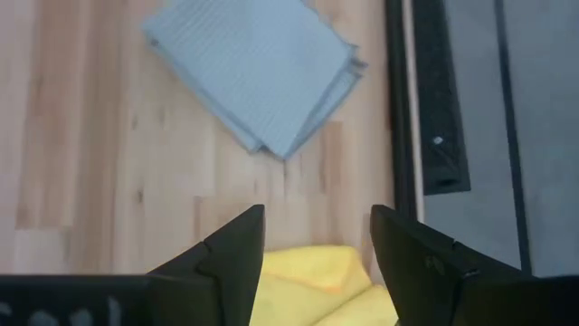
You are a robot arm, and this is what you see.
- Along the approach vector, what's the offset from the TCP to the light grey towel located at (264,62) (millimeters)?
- About 275 mm along the axis.
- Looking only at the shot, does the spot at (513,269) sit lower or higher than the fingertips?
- In the shot, the spot at (513,269) appears lower than the fingertips.
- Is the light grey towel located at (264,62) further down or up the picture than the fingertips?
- In the picture, the light grey towel located at (264,62) appears further up.
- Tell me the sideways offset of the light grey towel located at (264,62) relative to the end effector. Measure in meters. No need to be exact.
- Roughly 0.04 m left for the light grey towel located at (264,62).
